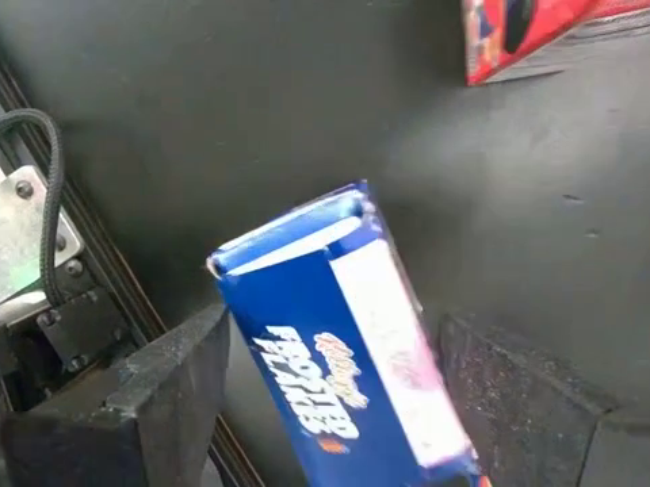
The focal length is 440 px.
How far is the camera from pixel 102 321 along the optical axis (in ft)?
0.668

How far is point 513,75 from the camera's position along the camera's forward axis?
7.87 inches

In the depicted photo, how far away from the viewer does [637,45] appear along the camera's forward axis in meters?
0.199

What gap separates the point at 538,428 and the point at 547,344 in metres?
0.178

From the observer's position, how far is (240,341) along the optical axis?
9.30 inches

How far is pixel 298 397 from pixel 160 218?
0.154 m

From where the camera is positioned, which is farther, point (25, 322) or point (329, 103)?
point (329, 103)

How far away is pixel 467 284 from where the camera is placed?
22.5cm

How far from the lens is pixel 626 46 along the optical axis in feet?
0.656

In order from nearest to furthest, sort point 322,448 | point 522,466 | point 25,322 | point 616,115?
point 522,466, point 322,448, point 25,322, point 616,115

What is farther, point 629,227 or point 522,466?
point 629,227

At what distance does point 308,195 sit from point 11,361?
145mm

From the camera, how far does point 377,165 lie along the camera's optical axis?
0.215m

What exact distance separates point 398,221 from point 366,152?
37 millimetres

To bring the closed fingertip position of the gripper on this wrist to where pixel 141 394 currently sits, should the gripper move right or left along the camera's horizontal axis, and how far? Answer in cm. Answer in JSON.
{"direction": "left", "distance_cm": 2.9}

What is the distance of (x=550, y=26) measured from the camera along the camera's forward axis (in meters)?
0.114

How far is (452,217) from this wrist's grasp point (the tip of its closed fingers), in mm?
128

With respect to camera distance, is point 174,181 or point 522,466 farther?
point 174,181

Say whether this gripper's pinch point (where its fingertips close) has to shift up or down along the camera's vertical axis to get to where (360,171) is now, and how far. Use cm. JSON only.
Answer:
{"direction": "up", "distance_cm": 5.5}

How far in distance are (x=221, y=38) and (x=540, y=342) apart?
0.219 meters

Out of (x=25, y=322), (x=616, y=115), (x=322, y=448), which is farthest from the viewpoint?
(x=616, y=115)

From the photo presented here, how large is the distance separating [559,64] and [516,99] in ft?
0.071

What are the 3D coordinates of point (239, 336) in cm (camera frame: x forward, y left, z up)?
(23.5, 4.7, -5.0)

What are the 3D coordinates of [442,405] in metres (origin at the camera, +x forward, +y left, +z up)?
(0.103, -0.027, -0.038)

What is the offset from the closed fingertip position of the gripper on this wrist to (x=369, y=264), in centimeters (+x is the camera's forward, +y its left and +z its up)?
(-1.2, -0.7, 1.5)

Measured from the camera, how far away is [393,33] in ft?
0.666

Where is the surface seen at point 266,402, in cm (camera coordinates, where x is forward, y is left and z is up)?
(24.4, 3.3, -8.9)
